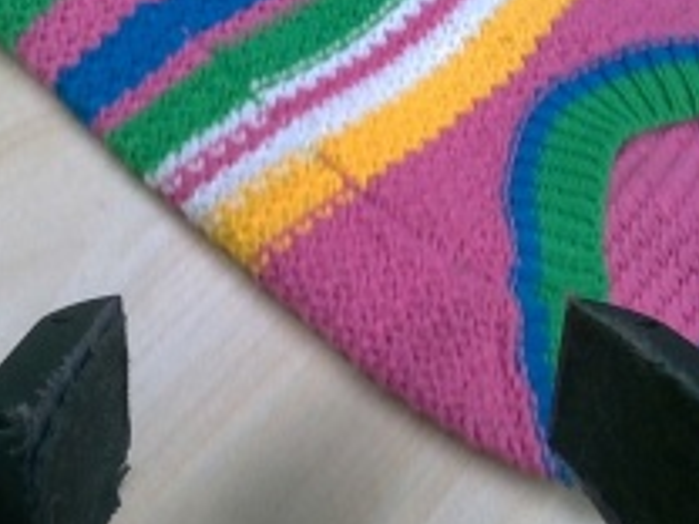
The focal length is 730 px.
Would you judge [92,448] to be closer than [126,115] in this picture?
Yes

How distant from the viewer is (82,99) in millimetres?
160

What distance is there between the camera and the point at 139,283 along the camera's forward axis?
14.9 cm

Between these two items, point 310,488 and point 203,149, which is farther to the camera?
point 203,149

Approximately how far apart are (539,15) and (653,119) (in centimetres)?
3.9

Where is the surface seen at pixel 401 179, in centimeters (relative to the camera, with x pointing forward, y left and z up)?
(16.5, -1.1, 1.8)

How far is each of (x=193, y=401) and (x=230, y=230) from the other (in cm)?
3.6

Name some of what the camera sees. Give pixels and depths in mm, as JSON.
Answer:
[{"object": "sweater", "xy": [441, 85], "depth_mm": 182}]

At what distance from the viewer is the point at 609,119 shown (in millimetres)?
185

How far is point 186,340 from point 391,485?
5.0 cm

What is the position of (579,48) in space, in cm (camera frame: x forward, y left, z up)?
(19.4, -5.7, 5.4)

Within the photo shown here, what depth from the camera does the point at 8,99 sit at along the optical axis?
163mm

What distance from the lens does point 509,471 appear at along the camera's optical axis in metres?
0.146

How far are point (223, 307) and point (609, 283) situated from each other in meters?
0.084

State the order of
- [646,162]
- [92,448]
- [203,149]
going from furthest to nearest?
1. [646,162]
2. [203,149]
3. [92,448]

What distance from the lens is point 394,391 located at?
0.145 m

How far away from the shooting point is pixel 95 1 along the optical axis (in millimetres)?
168

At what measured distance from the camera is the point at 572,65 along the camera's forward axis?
191mm
